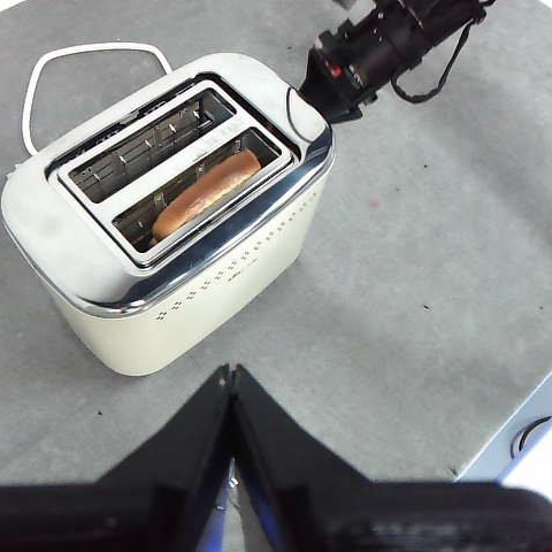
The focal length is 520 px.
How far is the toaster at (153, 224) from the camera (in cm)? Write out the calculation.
True size ≈ 24.6 cm
Edges: (50, 293), (319, 113)
Size in pixels = √((319 - 50)² + (293 - 113)²) = 324 px
Distance = focal length · true size / size in pixels = 520 · 24.6 / 324 = 39.5 cm
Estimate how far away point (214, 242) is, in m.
0.366
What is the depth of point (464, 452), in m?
0.491
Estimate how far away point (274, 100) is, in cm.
42.2
